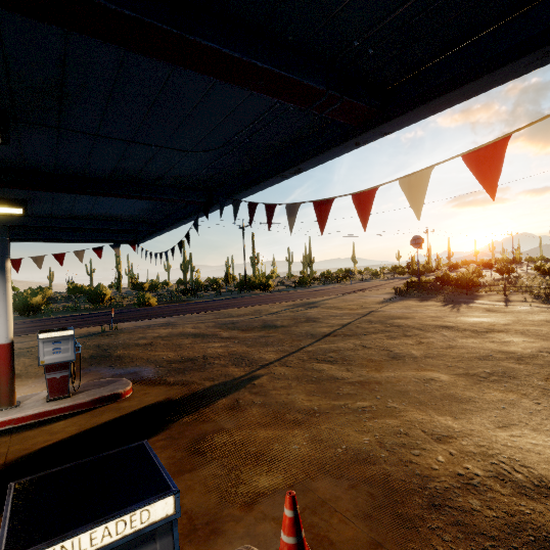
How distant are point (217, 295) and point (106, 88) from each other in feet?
110

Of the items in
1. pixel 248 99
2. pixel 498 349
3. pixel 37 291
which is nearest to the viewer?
pixel 248 99

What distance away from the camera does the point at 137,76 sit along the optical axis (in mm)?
2469

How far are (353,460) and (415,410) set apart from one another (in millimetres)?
2150

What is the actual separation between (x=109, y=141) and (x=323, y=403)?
6.04 meters

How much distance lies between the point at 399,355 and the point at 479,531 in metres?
6.78

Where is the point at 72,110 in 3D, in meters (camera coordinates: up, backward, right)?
(1.47, -2.93, -1.81)

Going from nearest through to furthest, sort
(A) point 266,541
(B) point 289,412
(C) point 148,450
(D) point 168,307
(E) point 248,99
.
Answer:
(C) point 148,450
(E) point 248,99
(A) point 266,541
(B) point 289,412
(D) point 168,307

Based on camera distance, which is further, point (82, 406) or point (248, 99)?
point (82, 406)

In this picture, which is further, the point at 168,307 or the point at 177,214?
the point at 168,307

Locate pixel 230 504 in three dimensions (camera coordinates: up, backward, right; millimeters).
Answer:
(-2856, -4112, -549)

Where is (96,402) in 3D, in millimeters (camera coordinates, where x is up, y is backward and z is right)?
(-2850, -7401, -3987)

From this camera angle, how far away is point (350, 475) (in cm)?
443

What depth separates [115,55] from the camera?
7.33 ft

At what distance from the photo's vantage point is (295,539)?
3024 mm

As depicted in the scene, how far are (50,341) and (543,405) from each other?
1015 cm

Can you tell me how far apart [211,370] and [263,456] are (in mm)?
4876

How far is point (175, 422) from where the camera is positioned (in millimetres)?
6364

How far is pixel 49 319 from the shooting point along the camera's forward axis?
2199 centimetres

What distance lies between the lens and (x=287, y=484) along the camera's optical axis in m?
4.34

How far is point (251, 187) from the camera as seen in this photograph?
4.63 m

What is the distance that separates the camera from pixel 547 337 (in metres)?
10.8

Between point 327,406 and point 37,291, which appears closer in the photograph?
point 327,406
